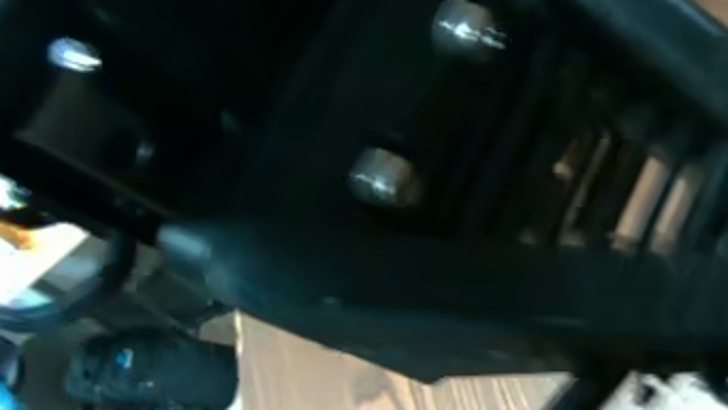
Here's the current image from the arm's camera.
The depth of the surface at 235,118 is 0.089 m.
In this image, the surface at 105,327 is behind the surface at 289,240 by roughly 2.300 m.
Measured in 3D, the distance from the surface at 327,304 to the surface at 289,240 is 0.009 m.
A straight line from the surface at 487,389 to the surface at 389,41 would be 0.515 m long.
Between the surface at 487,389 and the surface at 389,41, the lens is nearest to the surface at 389,41.
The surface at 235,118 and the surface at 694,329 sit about 0.059 m from each other.
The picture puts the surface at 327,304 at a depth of 0.078 m.
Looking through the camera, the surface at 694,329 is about 0.066 m away.
